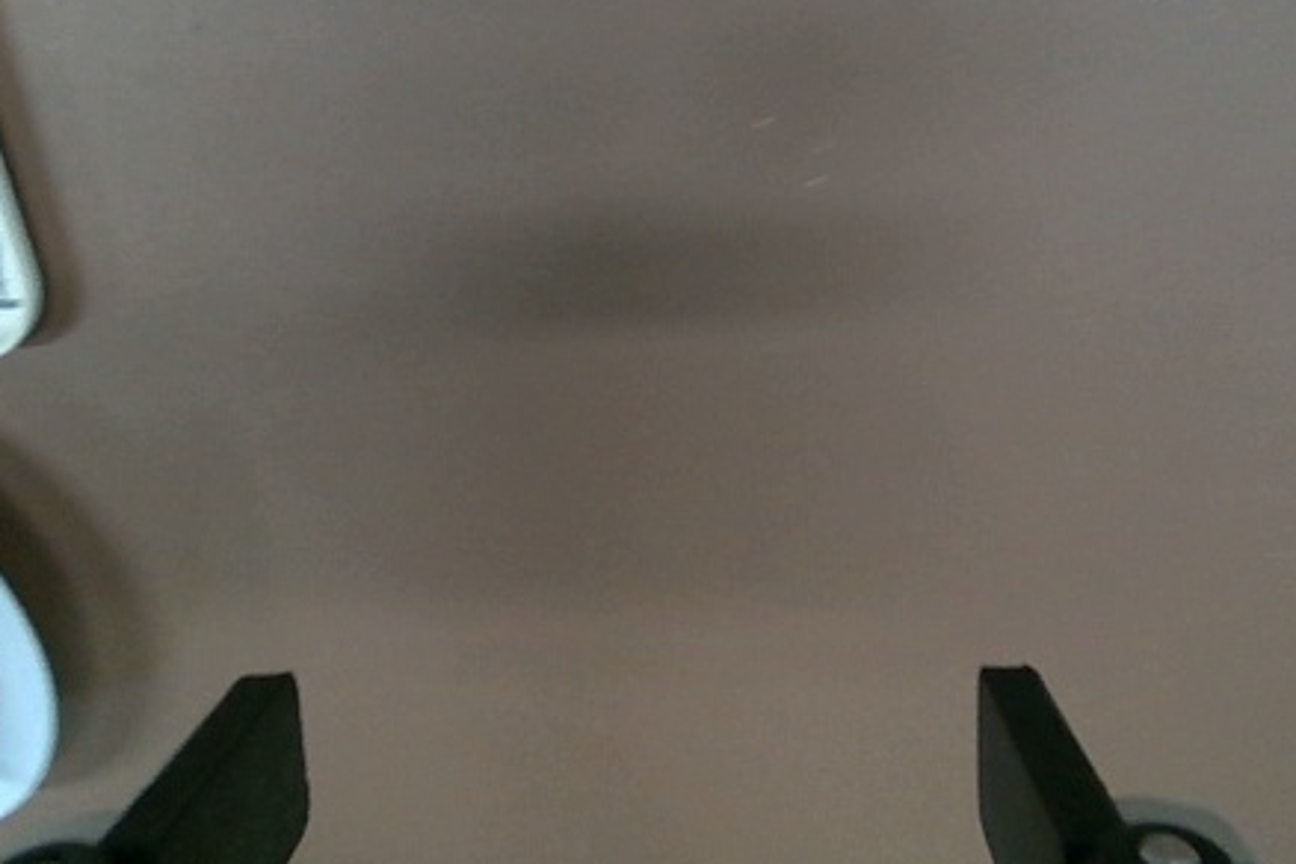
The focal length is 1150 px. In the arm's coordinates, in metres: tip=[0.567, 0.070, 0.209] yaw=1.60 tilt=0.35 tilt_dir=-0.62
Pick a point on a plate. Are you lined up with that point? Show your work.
Plate: at (10, 723)
Spot straight below the gripper: (823, 207)
Error right in the image ≈ -0.332 m
Error up in the image ≈ -0.238 m
Image right, in the arm's axes = (cos(yaw), sin(yaw)) = (cos(1.60), sin(1.60)) = (-0.029, 1.000)
Image up, in the arm's axes = (-sin(yaw), cos(yaw)) = (-1.000, -0.029)
Move = error right × image right + error up × image up = -0.332 × (-0.029, 1.000) + (-0.238) × (-1.000, -0.029) = (0.248, -0.325) m
New position = tip + move = (0.567, 0.070) + (0.248, -0.325) = (0.815, -0.255) m
Distance to move = √(0.248² + (-0.325)²) = 0.409 m
Lined up (within 0.02 m)? 0.409 ≥ 0.02, so no
